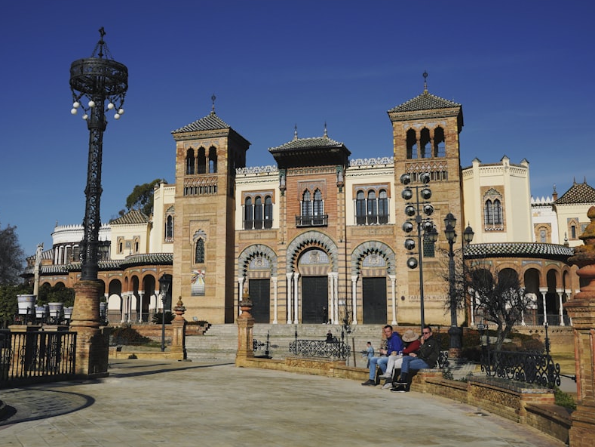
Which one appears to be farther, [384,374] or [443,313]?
[443,313]

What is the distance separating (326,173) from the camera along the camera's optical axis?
40637mm

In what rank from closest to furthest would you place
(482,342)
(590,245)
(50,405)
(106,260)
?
(590,245)
(50,405)
(482,342)
(106,260)

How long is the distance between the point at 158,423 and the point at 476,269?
25.6 metres

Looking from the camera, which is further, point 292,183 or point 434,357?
point 292,183

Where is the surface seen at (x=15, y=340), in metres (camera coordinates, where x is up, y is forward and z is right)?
(-2.71, 14.58, -6.56)

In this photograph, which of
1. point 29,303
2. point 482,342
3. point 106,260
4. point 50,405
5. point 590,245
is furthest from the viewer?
point 106,260

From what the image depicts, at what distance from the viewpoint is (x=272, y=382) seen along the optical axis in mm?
16220

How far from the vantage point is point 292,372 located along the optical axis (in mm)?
19740

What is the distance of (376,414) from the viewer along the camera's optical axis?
1040cm

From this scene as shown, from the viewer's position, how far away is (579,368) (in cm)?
751

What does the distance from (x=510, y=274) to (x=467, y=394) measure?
2428 centimetres

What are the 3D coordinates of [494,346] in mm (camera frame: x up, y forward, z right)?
(-5799, 28610, 9315)

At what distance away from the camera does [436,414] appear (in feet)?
33.9

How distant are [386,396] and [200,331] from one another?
25.7 metres

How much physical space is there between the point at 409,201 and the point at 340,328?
357 inches

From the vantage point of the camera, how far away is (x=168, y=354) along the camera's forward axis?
26.3 metres

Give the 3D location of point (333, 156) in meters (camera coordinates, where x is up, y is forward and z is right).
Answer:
(4.40, 40.20, 2.40)

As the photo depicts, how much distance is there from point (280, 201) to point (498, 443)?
34.1m

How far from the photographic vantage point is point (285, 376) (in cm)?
1828

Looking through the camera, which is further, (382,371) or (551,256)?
(551,256)

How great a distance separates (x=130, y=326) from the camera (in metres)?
37.6

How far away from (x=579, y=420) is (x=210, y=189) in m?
36.6
